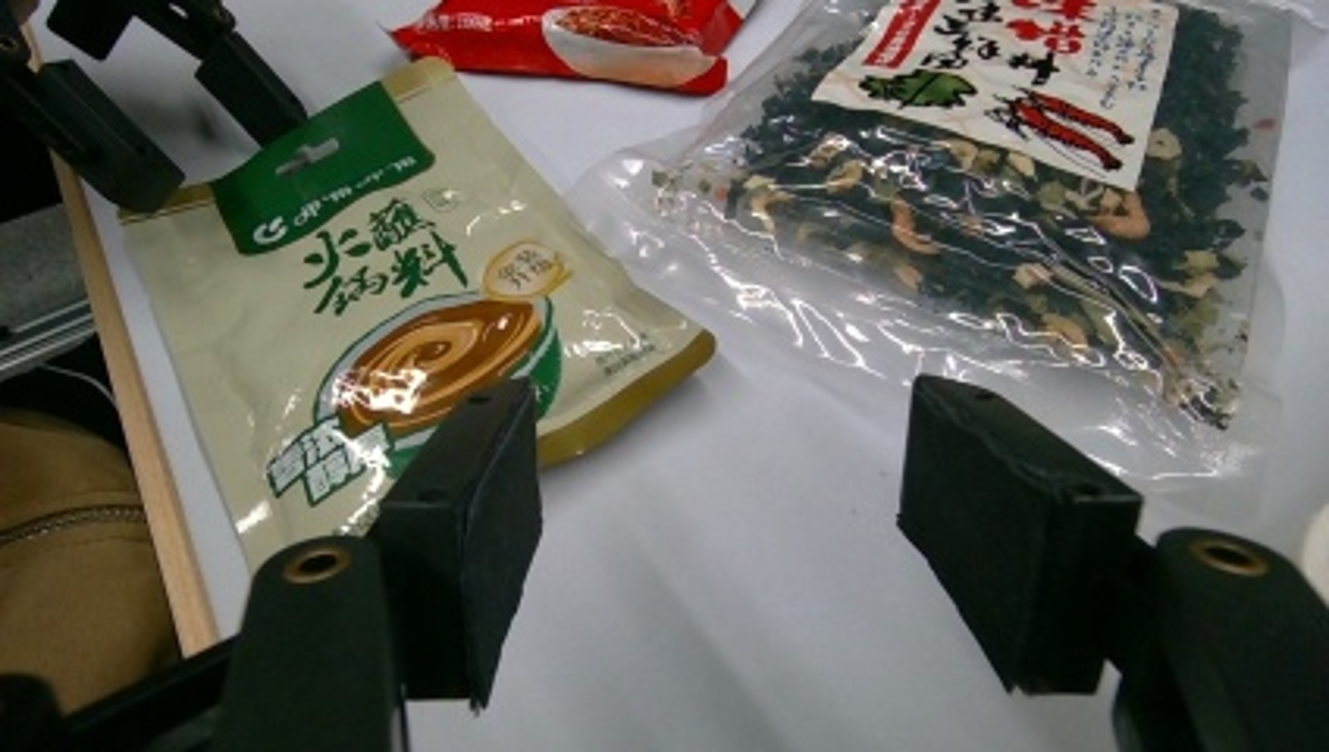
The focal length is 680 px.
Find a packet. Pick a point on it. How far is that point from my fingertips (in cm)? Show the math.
Where the fingertips would meet: at (717, 428), depth ≈ 11.2 cm
Packet: at (390, 314), depth ≈ 19.8 cm
Ahead = object depth − fingertip depth = 19.8 − 11.2 = 8.6 cm
Right of the fingertips ≈ -8.8 cm
Down from the fingertips ≈ -2.7 cm
Distance = √(ahead² + right² + down²) = √(8.6² + (-8.8)² + (-2.7)²) = 12.6 cm
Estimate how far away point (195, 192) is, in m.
0.242
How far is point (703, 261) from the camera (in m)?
0.204
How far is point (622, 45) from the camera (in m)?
0.268
